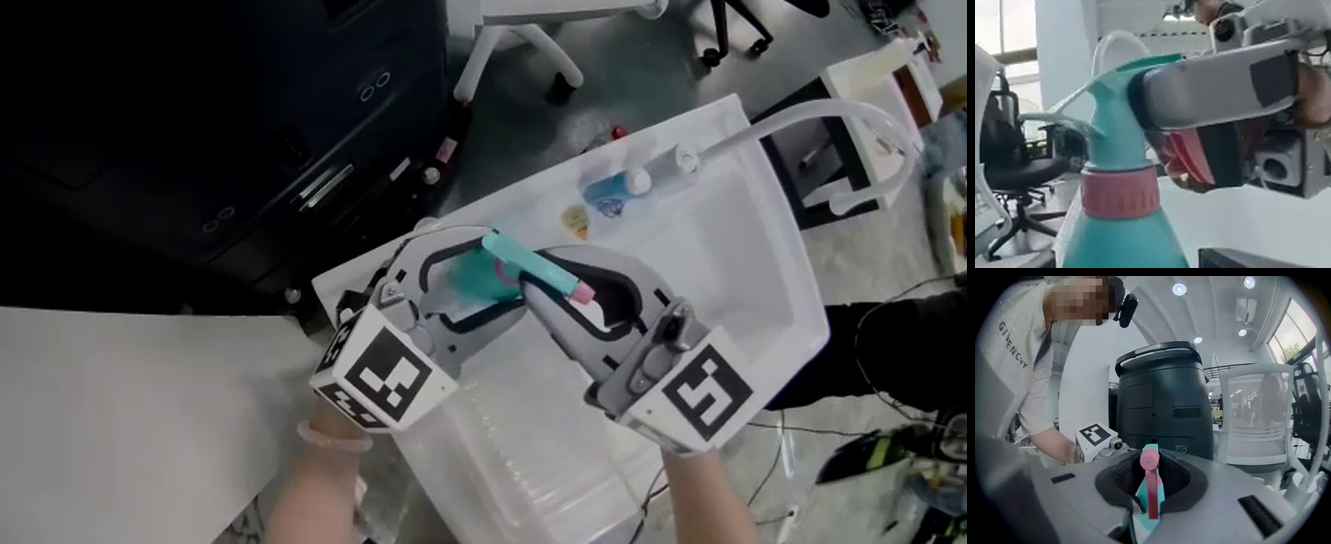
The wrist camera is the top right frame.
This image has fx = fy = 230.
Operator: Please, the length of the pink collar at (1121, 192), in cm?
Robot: 3.4
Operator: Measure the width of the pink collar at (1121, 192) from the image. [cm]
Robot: 2.0
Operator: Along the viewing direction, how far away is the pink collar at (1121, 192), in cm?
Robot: 9.9
